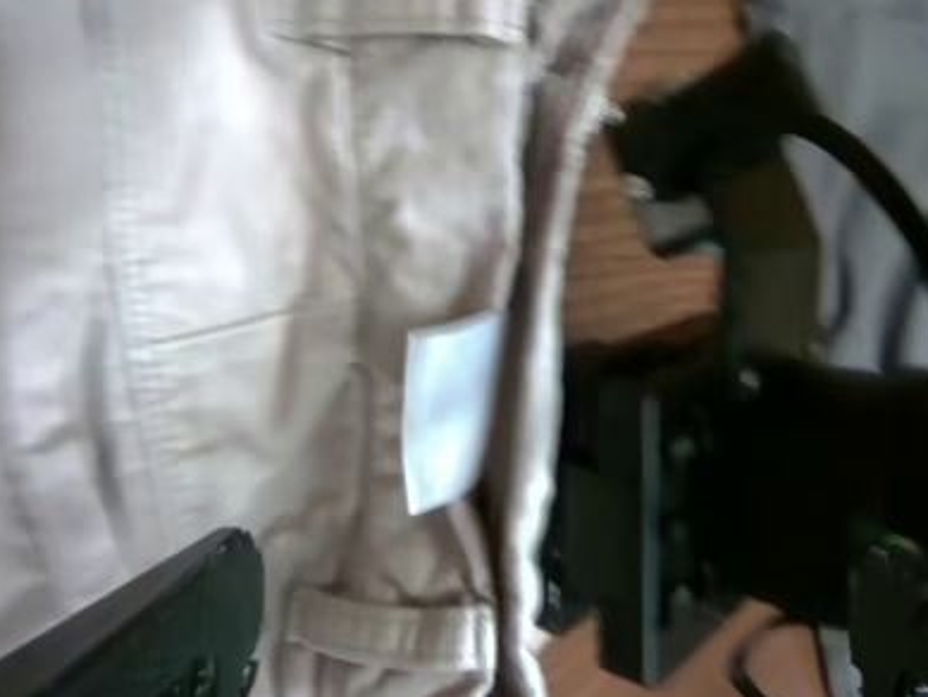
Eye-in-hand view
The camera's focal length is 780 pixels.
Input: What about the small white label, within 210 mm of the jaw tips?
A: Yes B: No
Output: A
